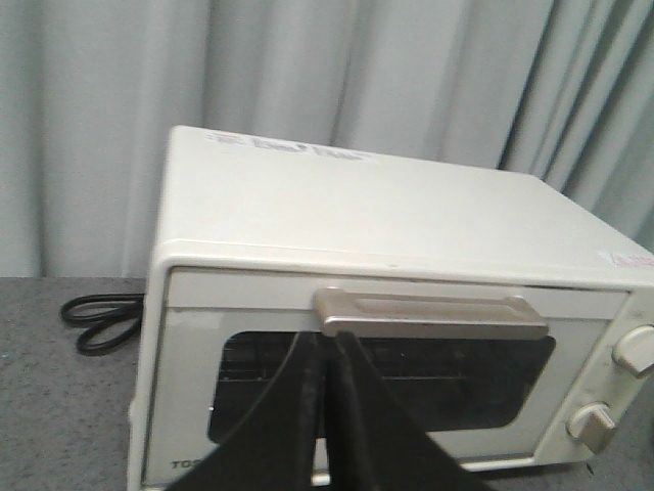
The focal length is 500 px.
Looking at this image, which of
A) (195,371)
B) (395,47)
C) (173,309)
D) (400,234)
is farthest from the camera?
(395,47)

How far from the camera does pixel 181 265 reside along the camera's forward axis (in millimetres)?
238

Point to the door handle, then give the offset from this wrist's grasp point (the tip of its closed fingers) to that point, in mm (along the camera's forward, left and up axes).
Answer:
[429,313], offset (152, -55, -14)

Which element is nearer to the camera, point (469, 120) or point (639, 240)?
point (469, 120)

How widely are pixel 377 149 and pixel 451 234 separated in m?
0.257

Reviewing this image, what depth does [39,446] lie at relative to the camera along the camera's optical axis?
0.356 metres

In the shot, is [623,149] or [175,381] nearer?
[175,381]

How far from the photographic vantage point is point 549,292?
31.0 cm

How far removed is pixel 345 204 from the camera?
335 mm

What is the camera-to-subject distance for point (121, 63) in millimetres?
461

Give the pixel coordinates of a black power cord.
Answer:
(98, 323)

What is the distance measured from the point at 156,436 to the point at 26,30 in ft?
1.181

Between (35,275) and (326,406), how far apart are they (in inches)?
20.74

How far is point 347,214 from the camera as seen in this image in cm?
32.1

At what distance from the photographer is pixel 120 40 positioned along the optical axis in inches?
17.82

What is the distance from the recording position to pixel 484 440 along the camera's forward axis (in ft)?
1.216

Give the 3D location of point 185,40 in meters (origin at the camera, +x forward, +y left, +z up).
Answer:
(0.461, 0.129, 0.167)

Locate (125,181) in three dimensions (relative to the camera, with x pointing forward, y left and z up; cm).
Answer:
(50.4, 20.1, 4.3)

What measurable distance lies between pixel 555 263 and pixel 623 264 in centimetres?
6.2
